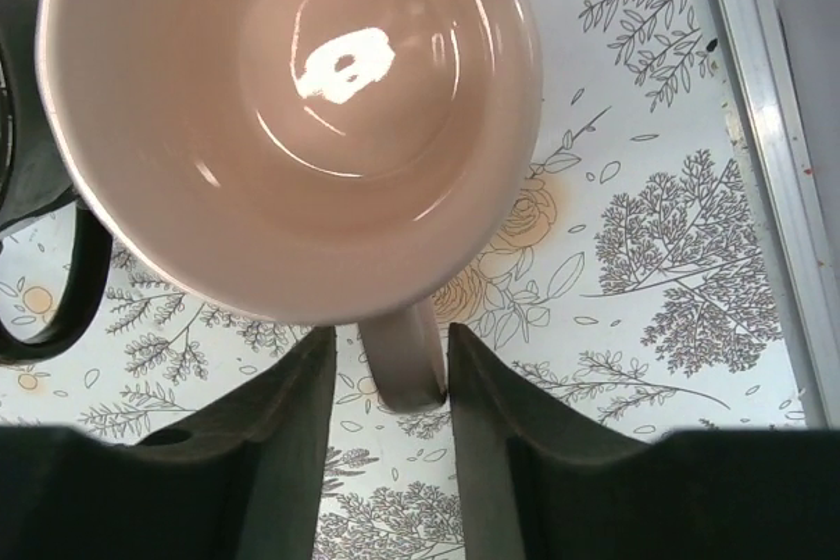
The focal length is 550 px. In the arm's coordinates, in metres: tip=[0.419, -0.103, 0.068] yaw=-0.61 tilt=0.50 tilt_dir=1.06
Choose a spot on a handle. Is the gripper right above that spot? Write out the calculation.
Handle: at (403, 343)
Spot straight below the gripper: (391, 336)
Offset right in the image ~ 0.004 m
Offset up in the image ~ 0.012 m
Image right, in the arm's axes = (cos(yaw), sin(yaw)) = (cos(-0.61), sin(-0.61)) = (0.820, -0.573)
Image up, in the arm's axes = (-sin(yaw), cos(yaw)) = (0.573, 0.820)
Move = offset right * image right + offset up * image up = 0.004 * (0.820, -0.573) + 0.012 * (0.573, 0.820) = (0.010, 0.008) m
Target = tip + move = (0.419, -0.103) + (0.010, 0.008) = (0.429, -0.095) m
Length of the move = sqrt(0.010**2 + 0.008**2) = 0.013 m
Lined up (within 0.02 m)? 0.013 < 0.02, so yes
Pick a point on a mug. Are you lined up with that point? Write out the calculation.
Mug: at (295, 110)
Spot straight below the gripper: (391, 336)
Offset right in the image ~ -0.023 m
Offset up in the image ~ 0.059 m
Image right, in the arm's axes = (cos(yaw), sin(yaw)) = (cos(-0.61), sin(-0.61)) = (0.820, -0.573)
Image up, in the arm's axes = (-sin(yaw), cos(yaw)) = (0.573, 0.820)
Move = offset right * image right + offset up * image up = -0.023 * (0.820, -0.573) + 0.059 * (0.573, 0.820) = (0.015, 0.062) m
Target = tip + move = (0.419, -0.103) + (0.015, 0.062) = (0.434, -0.041) m
Length of the move = sqrt(0.015**2 + 0.062**2) = 0.064 m
Lined up (within 0.02 m)? 0.064 >= 0.02, so no
